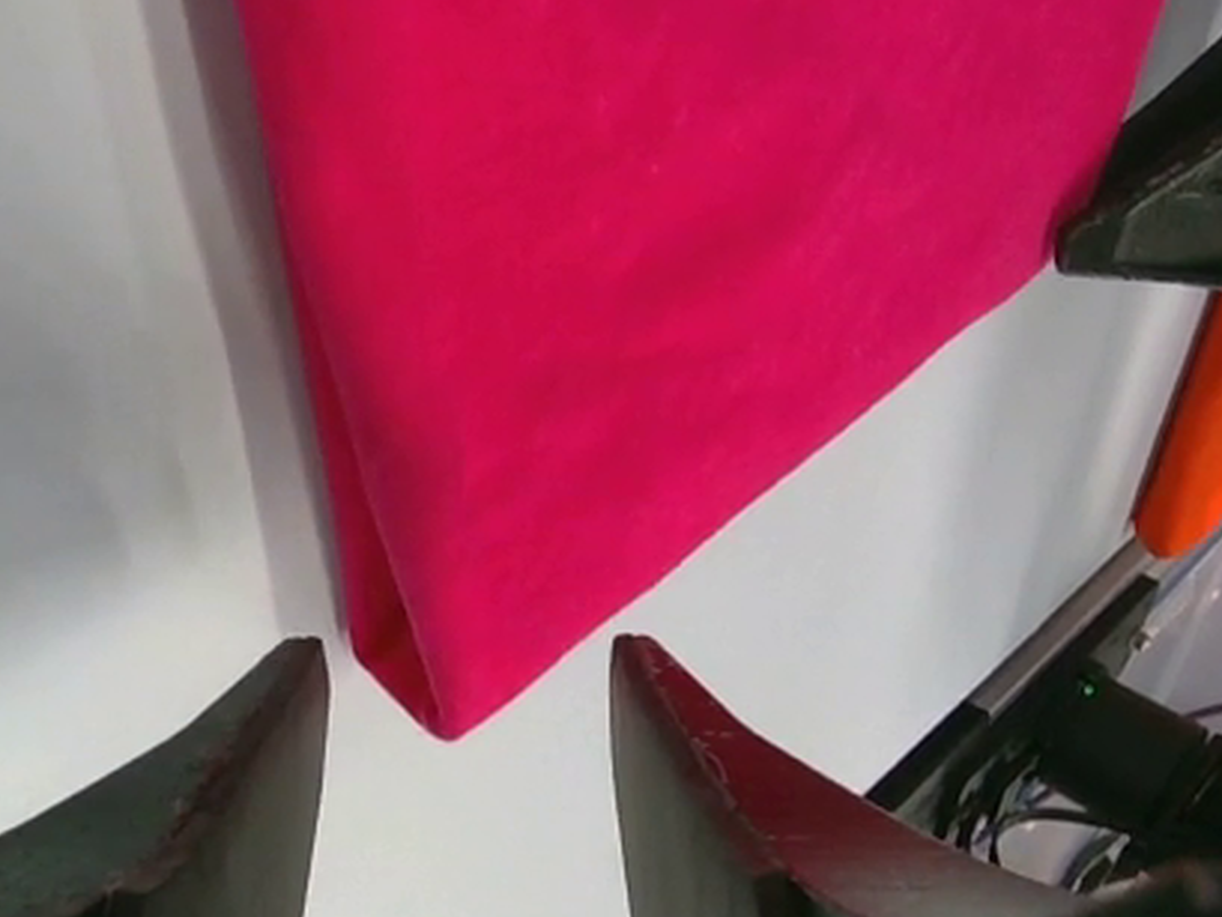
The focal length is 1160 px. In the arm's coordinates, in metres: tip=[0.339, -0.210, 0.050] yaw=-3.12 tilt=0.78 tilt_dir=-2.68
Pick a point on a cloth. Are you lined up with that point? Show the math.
Cloth: at (676, 114)
Spot straight below the gripper: (294, 522)
Gap right in the image ≈ 0.061 m
Gap up in the image ≈ 0.052 m
Image right, in the arm's axes = (cos(yaw), sin(yaw)) = (cos(-3.12), sin(-3.12)) = (-1.000, -0.022)
Image up, in the arm's axes = (-sin(yaw), cos(yaw)) = (0.022, -1.000)
Move = gap right × image right + gap up × image up = 0.061 × (-1.000, -0.022) + 0.052 × (0.022, -1.000) = (-0.060, -0.053) m
Goal = tip + move = (0.339, -0.210) + (-0.060, -0.053) = (0.279, -0.263) m
Distance to move = √((-0.060)² + (-0.053)²) = 0.080 m
Lined up (within 0.02 m)? 0.080 ≥ 0.02, so no
